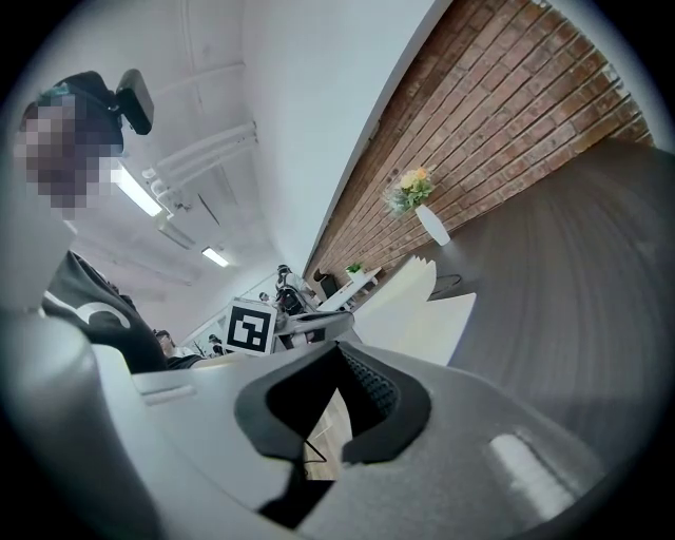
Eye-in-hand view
Input: pixel (386, 252) or pixel (405, 132) nearer to camera
Output: pixel (405, 132)
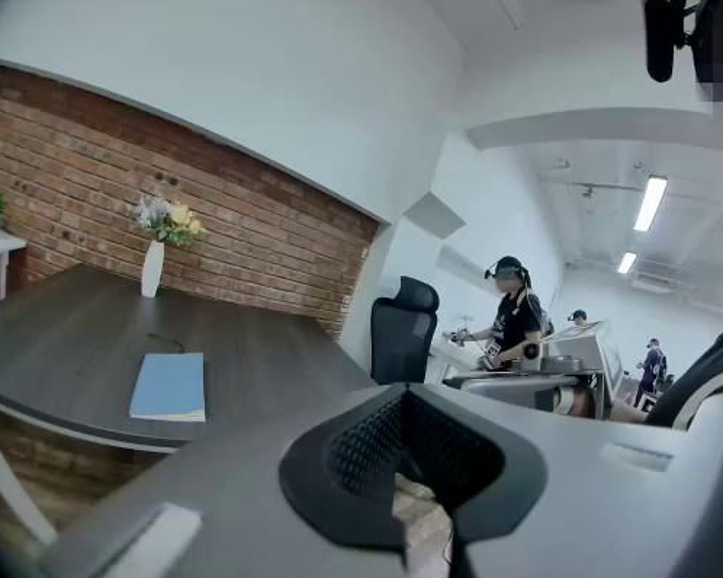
Input: pixel (463, 111) or pixel (556, 231) nearer to camera
Output: pixel (463, 111)
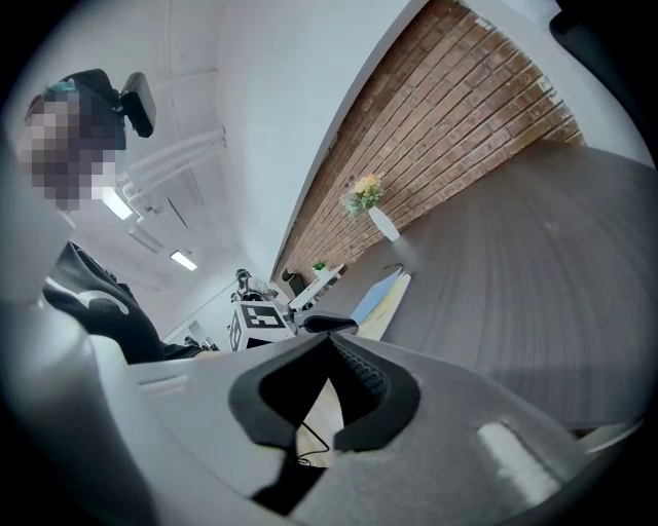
Input: pixel (205, 274) or pixel (377, 332) nearer to camera
Output: pixel (377, 332)
